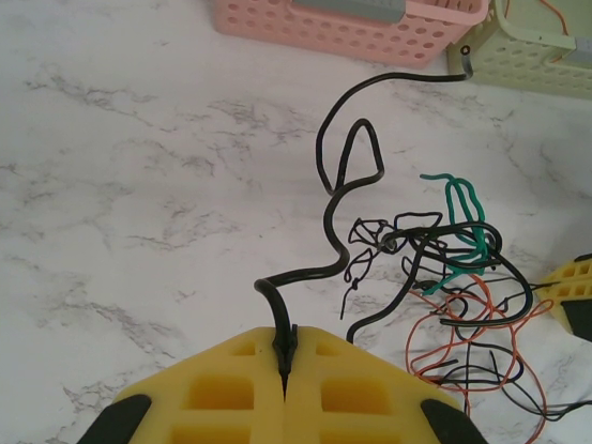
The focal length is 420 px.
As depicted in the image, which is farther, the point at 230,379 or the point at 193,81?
the point at 193,81

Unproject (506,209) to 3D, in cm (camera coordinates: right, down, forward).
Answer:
(18.5, -1.1, 37.2)

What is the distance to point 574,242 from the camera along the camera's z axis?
1.243 feet

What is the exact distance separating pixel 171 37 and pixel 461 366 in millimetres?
355

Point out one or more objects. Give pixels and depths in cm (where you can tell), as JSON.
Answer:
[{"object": "green basket", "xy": [541, 59], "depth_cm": 34.8}, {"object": "looping black cable", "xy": [339, 198]}]

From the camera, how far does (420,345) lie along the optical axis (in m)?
0.327

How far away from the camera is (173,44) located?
34.5 cm

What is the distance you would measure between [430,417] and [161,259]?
268 millimetres

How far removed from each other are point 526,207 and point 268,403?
379 millimetres

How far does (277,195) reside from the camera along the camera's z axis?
33.2 centimetres

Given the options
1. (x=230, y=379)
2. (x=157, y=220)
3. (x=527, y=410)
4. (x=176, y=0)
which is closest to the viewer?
(x=230, y=379)

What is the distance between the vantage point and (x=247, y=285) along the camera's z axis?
31.0 cm

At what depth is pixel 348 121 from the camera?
1.184 feet

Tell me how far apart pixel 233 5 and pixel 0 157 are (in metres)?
0.207

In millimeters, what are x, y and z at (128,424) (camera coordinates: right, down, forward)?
(-24, 29, 58)

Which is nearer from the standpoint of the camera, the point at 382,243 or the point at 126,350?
the point at 126,350

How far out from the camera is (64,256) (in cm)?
28.8

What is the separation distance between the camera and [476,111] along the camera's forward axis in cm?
39.1
